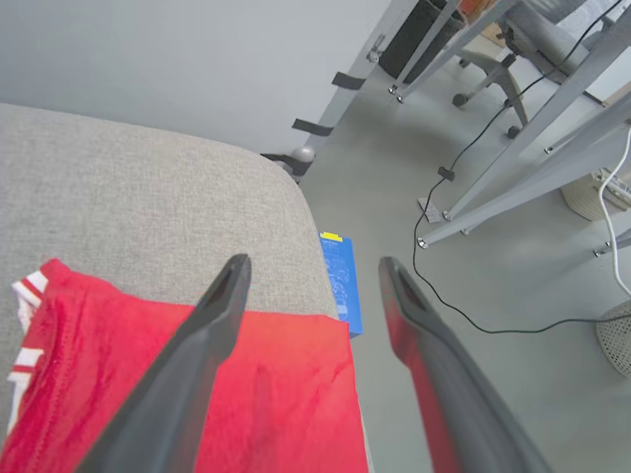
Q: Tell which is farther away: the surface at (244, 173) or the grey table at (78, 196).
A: surface at (244, 173)
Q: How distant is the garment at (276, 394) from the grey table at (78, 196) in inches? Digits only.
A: 8.1
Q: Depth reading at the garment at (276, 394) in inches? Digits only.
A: 8.8
